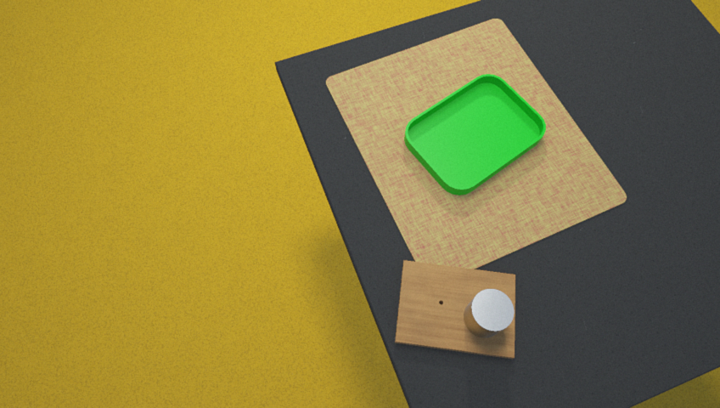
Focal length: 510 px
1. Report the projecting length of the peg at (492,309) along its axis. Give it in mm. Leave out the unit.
56
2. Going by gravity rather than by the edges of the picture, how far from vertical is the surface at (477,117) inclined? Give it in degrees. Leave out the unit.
90
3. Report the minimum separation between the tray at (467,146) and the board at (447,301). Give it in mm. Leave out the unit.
118
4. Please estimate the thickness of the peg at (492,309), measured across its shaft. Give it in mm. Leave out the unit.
54
